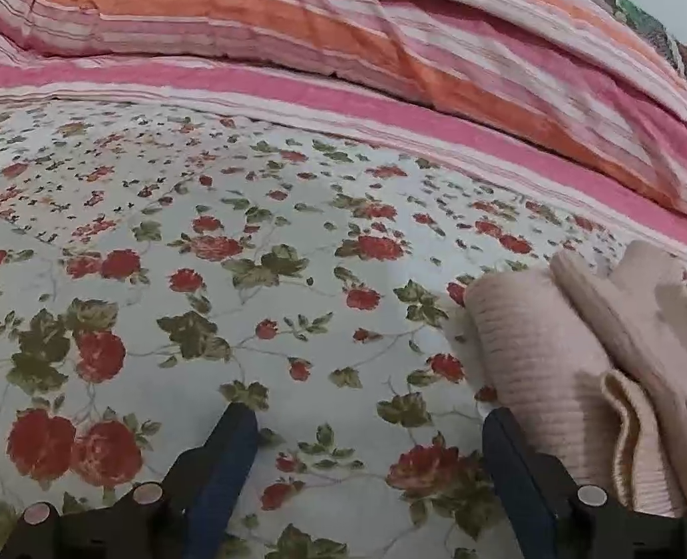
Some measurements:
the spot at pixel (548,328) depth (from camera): 5 in.
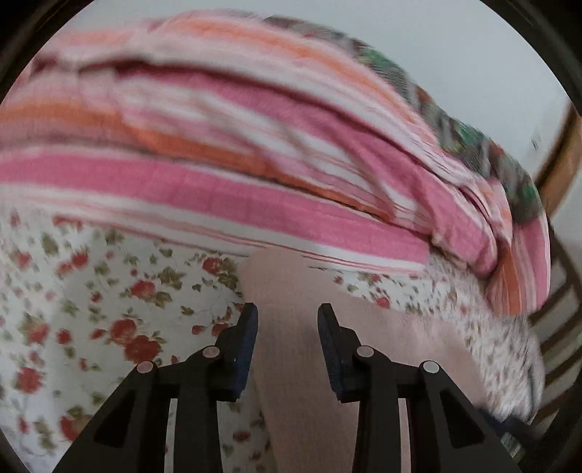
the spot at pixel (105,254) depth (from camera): 6 in.
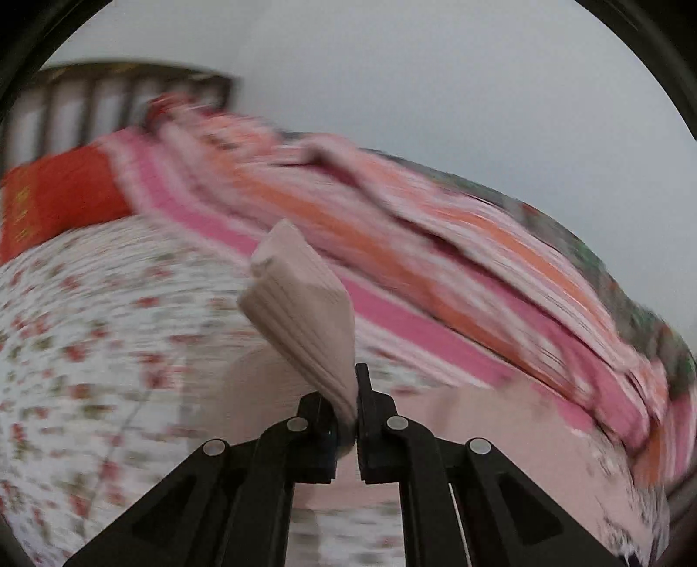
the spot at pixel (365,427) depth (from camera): 3 in.
